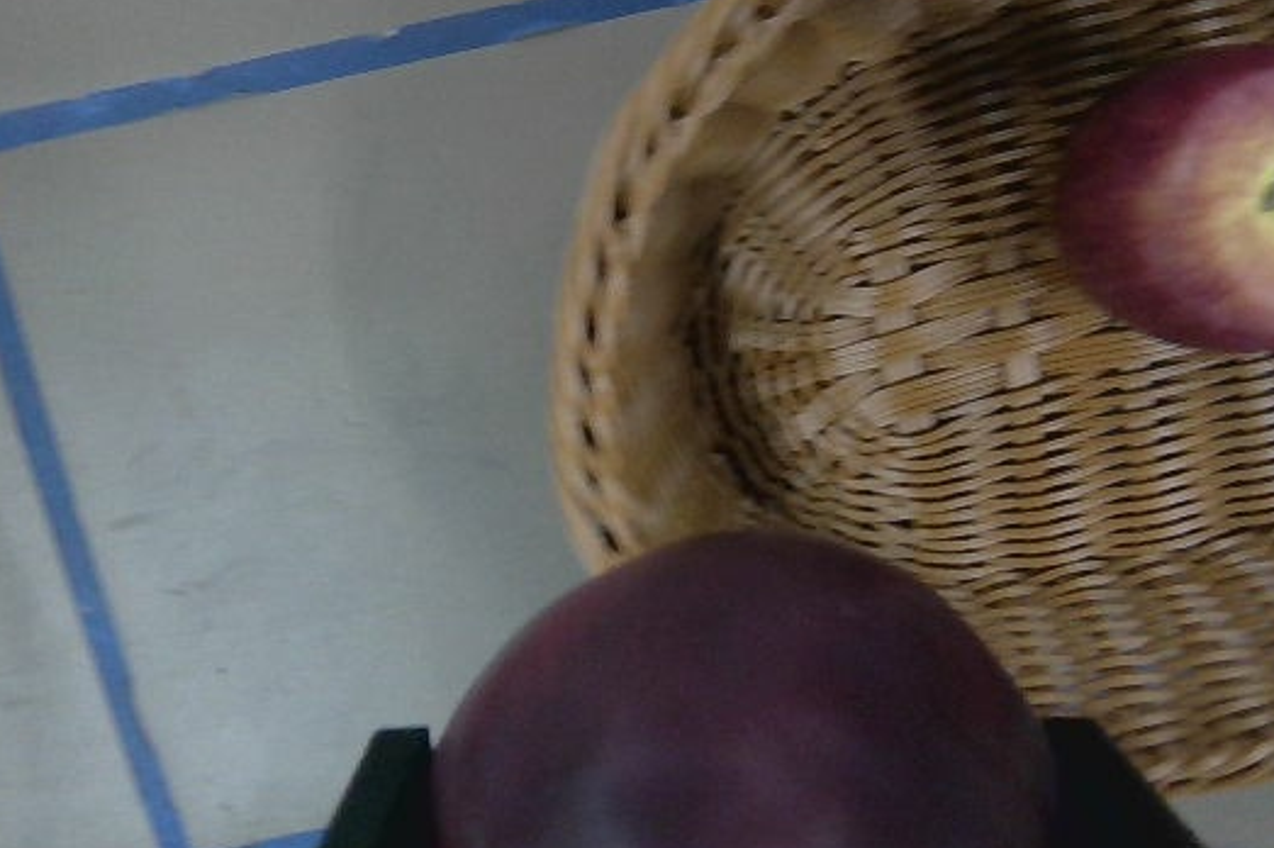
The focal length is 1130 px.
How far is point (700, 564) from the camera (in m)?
0.154
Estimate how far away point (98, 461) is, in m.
0.333
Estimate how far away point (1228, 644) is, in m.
0.315
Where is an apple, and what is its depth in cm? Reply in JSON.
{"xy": [1238, 193], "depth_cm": 24.9}
